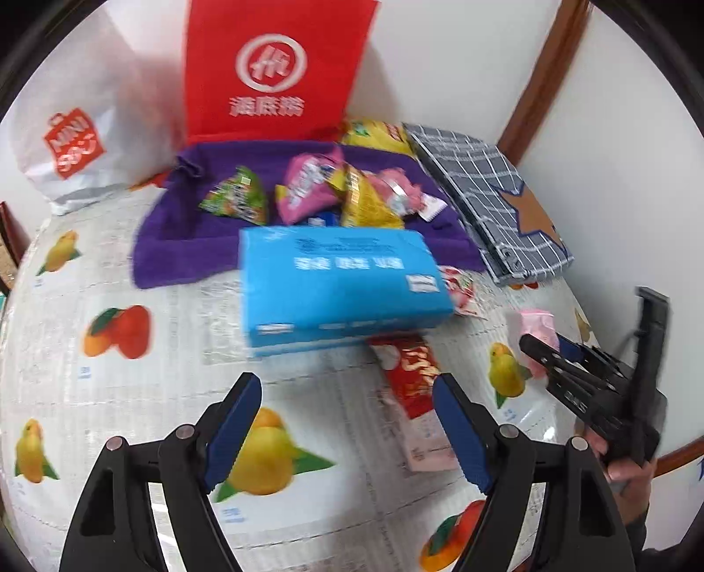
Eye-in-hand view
Compute the depth of the surface at column 177, row 434 in camera coordinates.
a. 4.0 centimetres
b. 6.5 centimetres
b
The surface at column 492, row 124 or the surface at column 222, row 229, which one's closer?
a. the surface at column 492, row 124
b. the surface at column 222, row 229
b
How far off is the surface at column 416, row 357 from the surface at column 222, row 229?
a. 10.6 centimetres
b. 22.4 centimetres
b
What's the distance from my viewpoint to the surface at column 416, row 357?
a. 19.9 centimetres
b. 39.1 centimetres
c. 10.2 centimetres
d. 5.2 centimetres
a
nearer the camera? the surface at column 295, row 269 or the surface at column 366, row 349
a. the surface at column 295, row 269
b. the surface at column 366, row 349
a
Find the depth of the surface at column 329, row 240.
a. 41.8 centimetres
b. 19.7 centimetres
c. 88.8 centimetres
d. 188.8 centimetres
b
What's the length of the vector from the surface at column 177, row 434 to the surface at column 295, row 269?
a. 6.5 centimetres
b. 13.0 centimetres
c. 26.0 centimetres
d. 3.2 centimetres
b
Estimate the true distance between the surface at column 492, row 124 and the surface at column 366, row 349.
a. 65.0 centimetres
b. 31.7 centimetres
a
